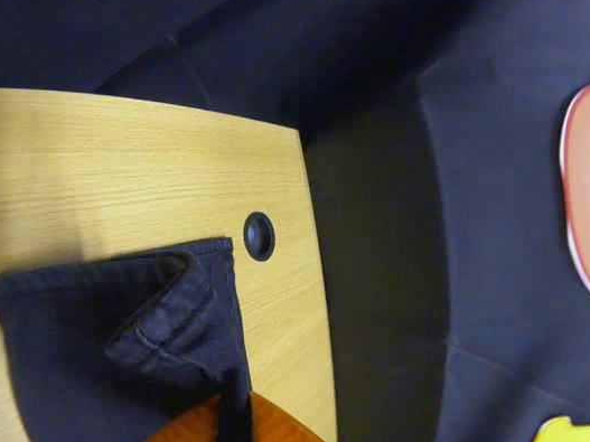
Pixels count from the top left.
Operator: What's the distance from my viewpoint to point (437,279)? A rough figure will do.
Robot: About 39 cm.
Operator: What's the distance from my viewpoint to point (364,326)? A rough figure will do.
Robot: About 45 cm.
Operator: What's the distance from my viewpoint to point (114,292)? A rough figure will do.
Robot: About 19 cm.
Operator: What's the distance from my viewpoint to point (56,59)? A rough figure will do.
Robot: About 40 cm.
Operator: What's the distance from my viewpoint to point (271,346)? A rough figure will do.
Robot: About 37 cm.
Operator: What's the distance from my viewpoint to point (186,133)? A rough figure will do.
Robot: About 31 cm.
